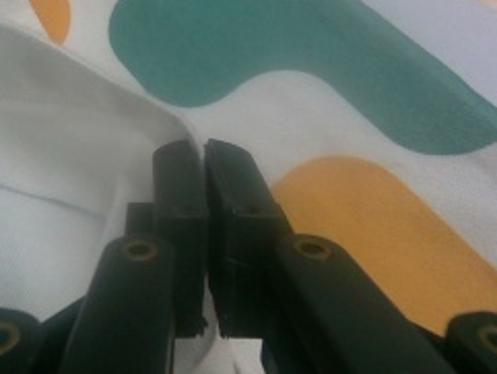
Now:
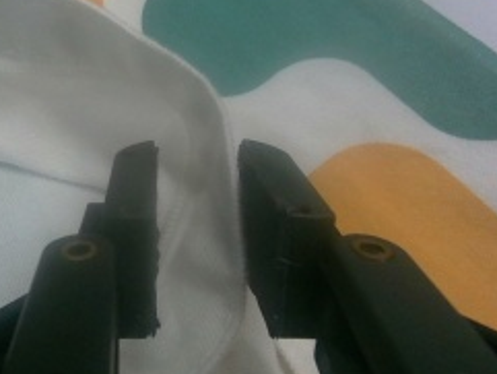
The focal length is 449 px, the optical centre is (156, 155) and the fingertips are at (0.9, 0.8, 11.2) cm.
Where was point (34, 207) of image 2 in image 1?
out of view
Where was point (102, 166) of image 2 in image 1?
[66, 182]
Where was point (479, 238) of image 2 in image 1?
[436, 251]
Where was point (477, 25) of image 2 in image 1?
[438, 41]
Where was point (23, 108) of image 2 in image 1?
out of view
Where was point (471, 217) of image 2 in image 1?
[428, 231]
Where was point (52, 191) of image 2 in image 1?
[15, 202]
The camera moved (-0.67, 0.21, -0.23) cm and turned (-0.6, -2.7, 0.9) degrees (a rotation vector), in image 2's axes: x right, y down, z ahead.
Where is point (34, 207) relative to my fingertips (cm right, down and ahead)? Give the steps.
Same point in image 1: out of view, so can't triangulate
Estimated depth ≈ 13.1 cm
Right of the camera = (x − centre x) × depth ÷ focal length = (34 − 156) × 13.1 ÷ 449 = -3.6 cm
Down from the camera = (y − centre y) × depth ÷ focal length = (207 − 155) × 13.1 ÷ 449 = 1.5 cm
Offset = (right, down, depth) − fingertips = (-3.6, 1.5, 13.1) − (0.9, 0.8, 11.2) = (-4.5, 0.7, 1.9) cm
Between the fingers? no
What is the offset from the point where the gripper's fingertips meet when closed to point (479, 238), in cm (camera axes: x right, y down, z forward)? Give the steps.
Same point in image 1: (436, 251)
Lens distortion: small, but the parallax is too slight for a reliable depth
Estimated depth ≈ 13.9 cm
Right of the camera = (x − centre x) × depth ÷ focal length = (479 − 156) × 13.9 ÷ 449 = 10.0 cm
Down from the camera = (y − centre y) × depth ÷ focal length = (238 − 155) × 13.9 ÷ 449 = 2.6 cm
Offset = (right, down, depth) − fingertips = (10.0, 2.6, 13.9) − (0.9, 0.8, 11.2) = (9.1, 1.8, 2.7) cm
Between the fingers? no
